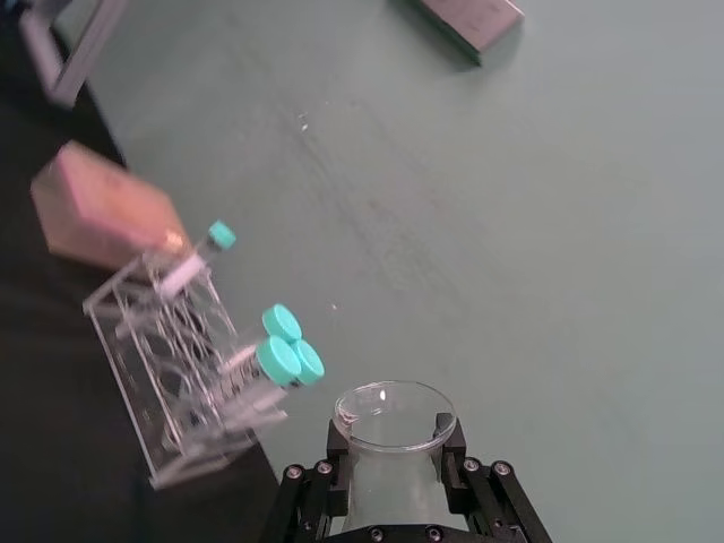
Looking at this photo, is the surface at x=361, y=188 farther from the camera than the surface at x=333, y=470?
A: No
B: Yes
B
From this vantage point, how far off is the surface at x=23, y=174?
A: 0.633 m
B: 0.401 m
B
how far away is the surface at x=161, y=19 from the surface at x=333, y=470
A: 0.580 m
B: 1.221 m
B
In this picture, how far from the camera is the surface at x=161, y=19?
A: 0.626 m
B: 1.049 m
B
Check: the surface at x=69, y=381 nearer than 0.6 m to camera?
A: Yes
B: No
A
What is the depth value of the surface at x=661, y=23?
A: 2.360 m
B: 1.236 m
C: 4.506 m
D: 0.647 m
D
The surface at x=661, y=23 from the surface at x=242, y=187, distance?
A: 0.730 m
B: 0.478 m
A
Depth estimate for the surface at x=242, y=187, please.
A: 1.538 m
B: 0.861 m
B
